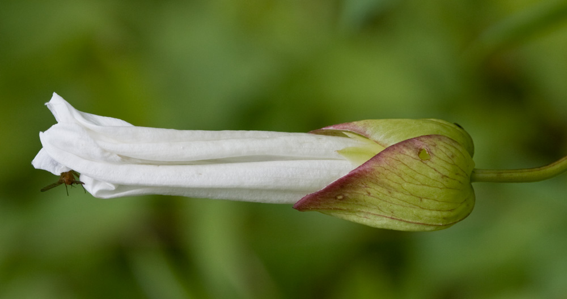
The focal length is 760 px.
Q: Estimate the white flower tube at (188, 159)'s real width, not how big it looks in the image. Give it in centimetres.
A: 0.8 centimetres.
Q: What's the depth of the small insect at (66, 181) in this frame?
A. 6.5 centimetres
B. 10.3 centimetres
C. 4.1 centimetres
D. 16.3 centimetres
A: B
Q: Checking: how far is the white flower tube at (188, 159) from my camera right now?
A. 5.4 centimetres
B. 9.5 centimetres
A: B
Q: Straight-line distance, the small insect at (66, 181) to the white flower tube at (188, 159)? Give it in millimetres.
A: 19 millimetres.
